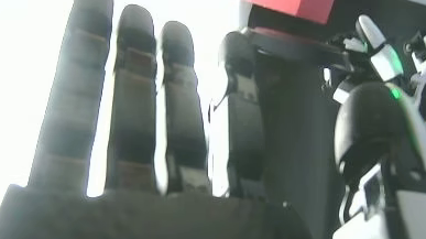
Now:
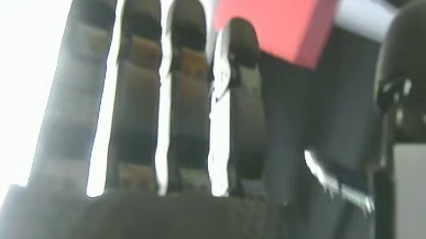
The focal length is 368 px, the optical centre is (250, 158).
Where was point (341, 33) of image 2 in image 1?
out of view
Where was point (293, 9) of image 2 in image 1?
out of view
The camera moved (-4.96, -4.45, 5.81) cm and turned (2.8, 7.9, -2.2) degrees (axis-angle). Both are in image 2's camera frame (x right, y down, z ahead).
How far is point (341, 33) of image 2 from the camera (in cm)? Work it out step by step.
Match in image 1: out of view, so can't triangulate
Depth by eye ≈ 107.6 cm
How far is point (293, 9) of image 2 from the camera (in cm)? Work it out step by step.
Match in image 1: out of view, so can't triangulate
Depth by eye ≈ 42.3 cm
